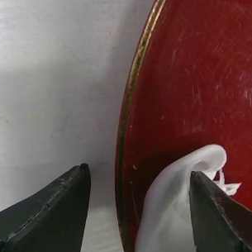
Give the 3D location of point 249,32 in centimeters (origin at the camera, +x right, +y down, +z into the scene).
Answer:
(5.1, -3.8, 14.5)

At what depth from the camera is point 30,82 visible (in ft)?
0.450

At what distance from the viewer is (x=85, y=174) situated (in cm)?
14.3

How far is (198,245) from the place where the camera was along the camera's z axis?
0.114 metres

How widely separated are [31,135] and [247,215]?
0.089 m

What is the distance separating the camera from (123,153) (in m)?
0.141

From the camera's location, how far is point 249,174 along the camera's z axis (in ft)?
0.548

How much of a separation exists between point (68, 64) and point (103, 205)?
6.5 cm

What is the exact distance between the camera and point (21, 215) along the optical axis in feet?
0.308

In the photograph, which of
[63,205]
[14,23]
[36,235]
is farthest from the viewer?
[14,23]

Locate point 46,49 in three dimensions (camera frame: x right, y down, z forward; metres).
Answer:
(-0.029, -0.028, 0.134)

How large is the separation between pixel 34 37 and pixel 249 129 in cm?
9.9

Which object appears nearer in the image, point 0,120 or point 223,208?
point 223,208

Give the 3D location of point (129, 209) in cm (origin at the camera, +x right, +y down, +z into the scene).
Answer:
(0.2, 3.5, 14.8)

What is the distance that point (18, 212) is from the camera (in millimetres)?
97

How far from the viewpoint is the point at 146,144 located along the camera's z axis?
14.8 centimetres

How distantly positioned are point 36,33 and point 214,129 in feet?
0.271

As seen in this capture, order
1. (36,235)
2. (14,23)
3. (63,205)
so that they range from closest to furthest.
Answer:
(36,235)
(63,205)
(14,23)

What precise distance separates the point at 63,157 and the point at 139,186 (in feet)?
0.112

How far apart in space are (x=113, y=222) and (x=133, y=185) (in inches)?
1.11

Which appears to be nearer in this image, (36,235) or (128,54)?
(36,235)

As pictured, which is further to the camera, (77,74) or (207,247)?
(77,74)

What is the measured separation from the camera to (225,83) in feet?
0.492
